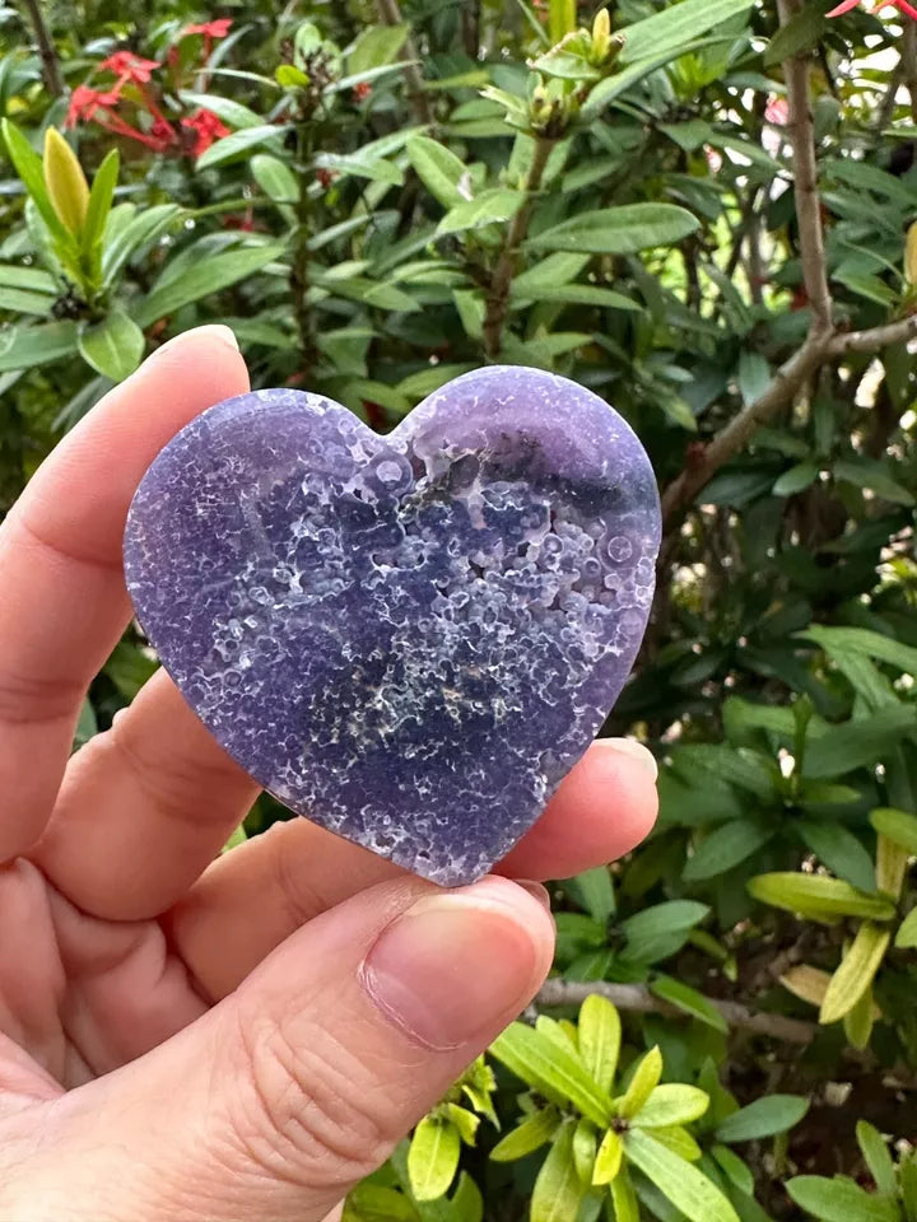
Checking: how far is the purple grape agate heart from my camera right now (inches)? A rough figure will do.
6 inches
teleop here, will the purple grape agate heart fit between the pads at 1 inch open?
no
